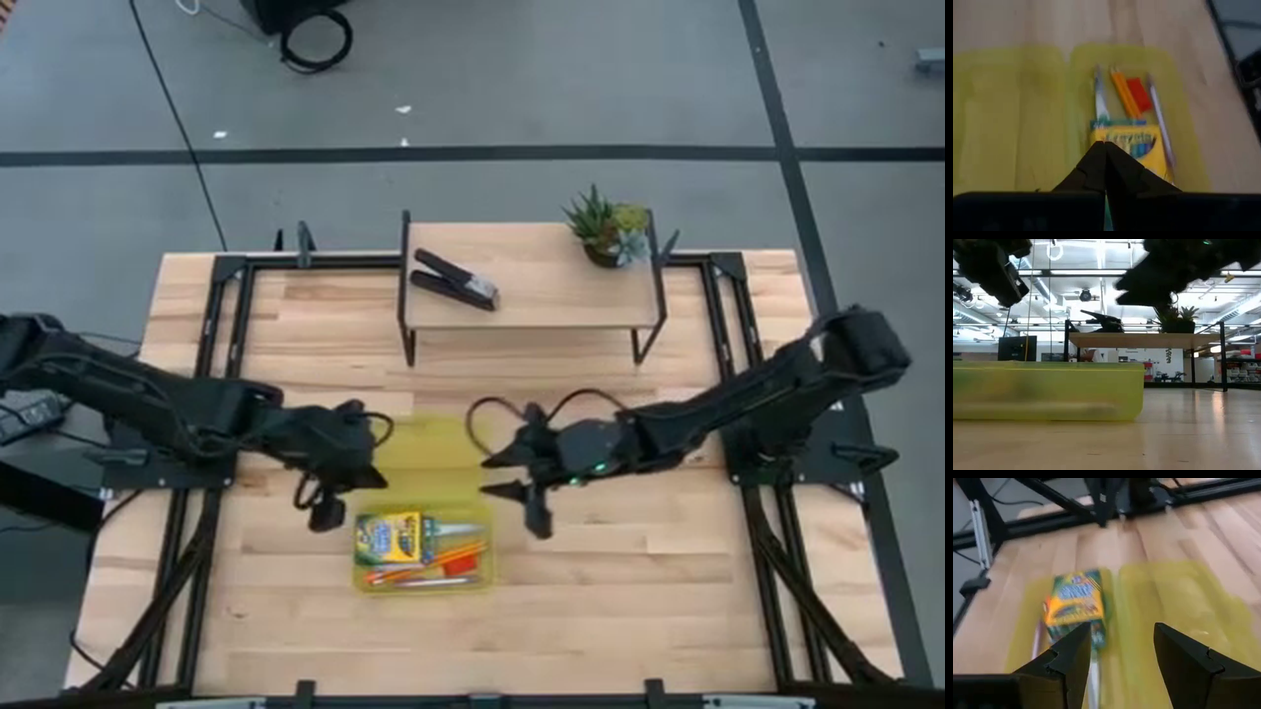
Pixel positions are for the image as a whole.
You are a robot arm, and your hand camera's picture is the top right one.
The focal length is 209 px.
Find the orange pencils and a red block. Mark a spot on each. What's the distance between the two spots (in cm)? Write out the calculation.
Orange pencils: pixel (1122, 92), depth ≈ 27.4 cm
Red block: pixel (1139, 94), depth ≈ 27.7 cm
Gap in the image plane ≈ 2.3 cm
Depth gap = 27.7 - 27.4 = 0.3 cm
Total distance = sqrt(gap in the image plane^2 + depth gap^2) = sqrt(2.3^2 + 0.3^2) = 2.3 cm
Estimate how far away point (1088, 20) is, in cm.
32.4
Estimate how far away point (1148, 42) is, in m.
0.329
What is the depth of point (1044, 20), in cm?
30.8
